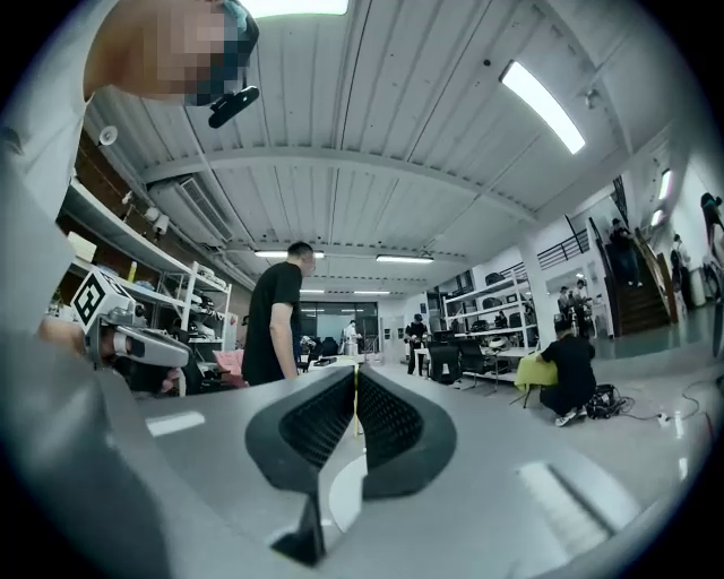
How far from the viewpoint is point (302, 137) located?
4.249 ft

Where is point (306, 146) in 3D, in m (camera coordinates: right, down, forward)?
(-0.548, -1.392, 1.392)

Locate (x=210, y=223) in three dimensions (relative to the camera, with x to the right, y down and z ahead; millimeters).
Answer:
(-2098, -870, 1864)

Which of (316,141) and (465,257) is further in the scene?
(465,257)

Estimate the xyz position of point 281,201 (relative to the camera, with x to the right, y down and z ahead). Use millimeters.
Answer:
(-1092, -1147, 2087)

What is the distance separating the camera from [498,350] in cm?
246.6

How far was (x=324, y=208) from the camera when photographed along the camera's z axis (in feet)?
7.572

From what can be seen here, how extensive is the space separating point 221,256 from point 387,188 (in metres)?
3.140

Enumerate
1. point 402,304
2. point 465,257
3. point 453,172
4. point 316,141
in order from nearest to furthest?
point 316,141 → point 453,172 → point 465,257 → point 402,304

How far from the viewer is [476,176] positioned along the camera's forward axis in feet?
5.580

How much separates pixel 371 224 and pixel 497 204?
191.7cm

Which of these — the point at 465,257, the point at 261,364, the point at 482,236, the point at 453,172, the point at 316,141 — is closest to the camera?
the point at 261,364

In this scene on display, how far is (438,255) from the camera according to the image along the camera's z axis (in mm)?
3688

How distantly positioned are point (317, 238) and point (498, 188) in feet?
9.857

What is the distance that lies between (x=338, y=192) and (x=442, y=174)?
4.263 ft

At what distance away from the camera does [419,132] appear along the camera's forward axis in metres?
1.280

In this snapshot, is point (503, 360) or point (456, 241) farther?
point (456, 241)

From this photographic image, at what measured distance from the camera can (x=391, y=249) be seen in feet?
11.476

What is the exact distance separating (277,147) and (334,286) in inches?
147.76

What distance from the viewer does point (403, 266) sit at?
14.224 ft

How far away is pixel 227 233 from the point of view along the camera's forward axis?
222.8cm

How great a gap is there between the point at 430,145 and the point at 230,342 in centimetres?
418.2

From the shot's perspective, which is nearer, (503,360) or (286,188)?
(286,188)
